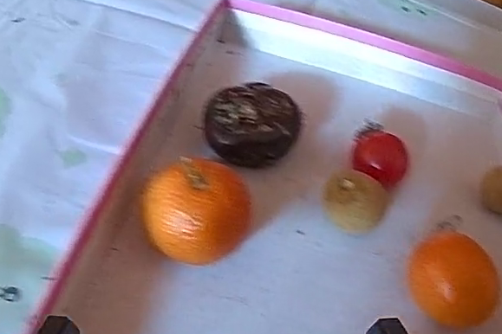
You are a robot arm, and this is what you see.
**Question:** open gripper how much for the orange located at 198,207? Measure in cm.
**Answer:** 3.9cm

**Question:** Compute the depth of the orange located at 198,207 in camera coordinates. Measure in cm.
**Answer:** Roughly 18.2cm.

